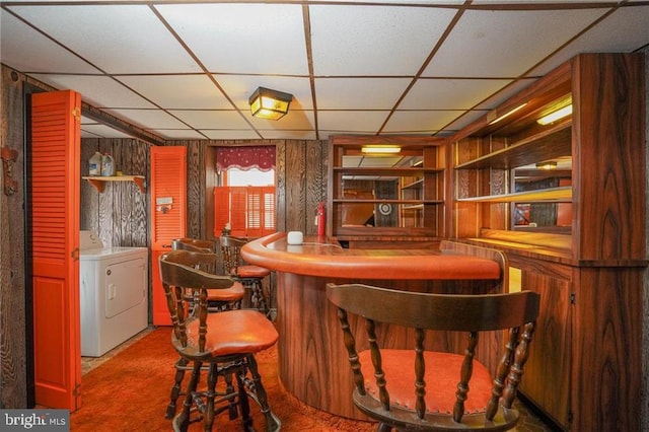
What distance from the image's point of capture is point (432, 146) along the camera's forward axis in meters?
3.74

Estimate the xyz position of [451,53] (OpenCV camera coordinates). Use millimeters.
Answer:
(717, -917, 1746)

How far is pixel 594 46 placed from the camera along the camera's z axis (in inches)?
64.9

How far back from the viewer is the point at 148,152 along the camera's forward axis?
369 centimetres

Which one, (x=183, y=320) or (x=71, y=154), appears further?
(x=71, y=154)

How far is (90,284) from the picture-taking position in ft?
9.04

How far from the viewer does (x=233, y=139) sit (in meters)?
3.88

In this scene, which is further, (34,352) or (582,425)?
(34,352)

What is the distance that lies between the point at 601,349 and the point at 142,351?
136 inches

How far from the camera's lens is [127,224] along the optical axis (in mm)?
3676

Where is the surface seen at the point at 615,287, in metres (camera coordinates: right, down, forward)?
(1.56, 0.38, 1.67)

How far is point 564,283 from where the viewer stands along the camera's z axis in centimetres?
175

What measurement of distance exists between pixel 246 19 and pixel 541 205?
2.50 meters

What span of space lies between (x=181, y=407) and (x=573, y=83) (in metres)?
3.08

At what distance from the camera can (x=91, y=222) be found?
3680 mm

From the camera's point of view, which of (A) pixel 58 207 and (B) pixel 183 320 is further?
(A) pixel 58 207

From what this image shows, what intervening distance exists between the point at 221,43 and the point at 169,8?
30 centimetres

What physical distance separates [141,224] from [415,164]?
347 cm

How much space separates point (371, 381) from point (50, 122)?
2.47 metres

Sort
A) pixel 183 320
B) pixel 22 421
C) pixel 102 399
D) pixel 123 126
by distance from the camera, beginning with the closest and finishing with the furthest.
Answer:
pixel 183 320 → pixel 22 421 → pixel 102 399 → pixel 123 126

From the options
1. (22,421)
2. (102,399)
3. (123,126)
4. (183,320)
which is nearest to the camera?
(183,320)

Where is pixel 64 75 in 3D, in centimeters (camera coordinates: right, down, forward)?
(-172, -93, 204)

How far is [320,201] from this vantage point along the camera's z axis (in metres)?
3.87
